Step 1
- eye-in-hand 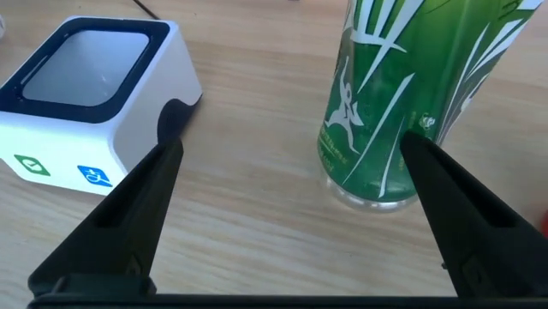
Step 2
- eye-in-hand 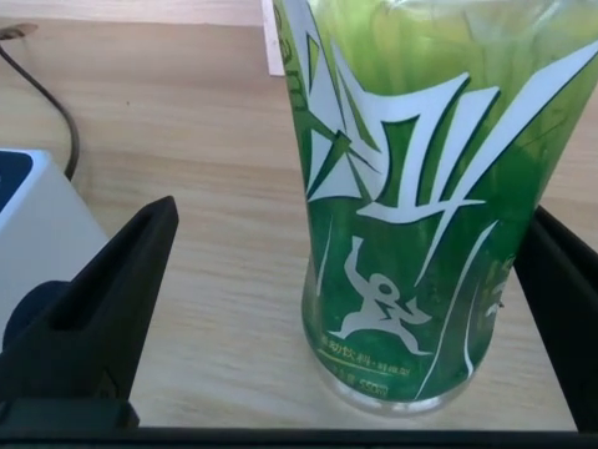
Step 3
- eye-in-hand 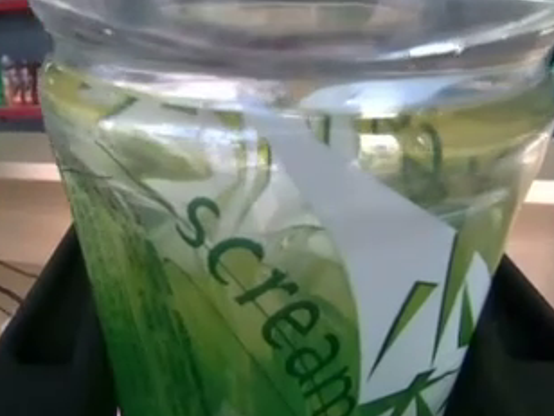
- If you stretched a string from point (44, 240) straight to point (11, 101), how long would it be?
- Estimated: 1932 mm.
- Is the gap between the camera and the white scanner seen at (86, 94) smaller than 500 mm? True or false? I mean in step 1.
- true
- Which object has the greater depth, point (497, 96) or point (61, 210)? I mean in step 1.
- That would be point (497, 96).
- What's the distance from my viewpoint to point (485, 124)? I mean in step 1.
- 214 mm from the camera.
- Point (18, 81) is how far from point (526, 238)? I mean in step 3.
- They're about 2285 mm apart.
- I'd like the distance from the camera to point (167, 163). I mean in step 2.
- Somewhere near 268 mm.
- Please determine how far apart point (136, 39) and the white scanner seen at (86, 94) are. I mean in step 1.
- Around 58 mm, point to point.
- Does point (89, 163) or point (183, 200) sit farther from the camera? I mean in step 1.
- I'd go with point (183, 200).
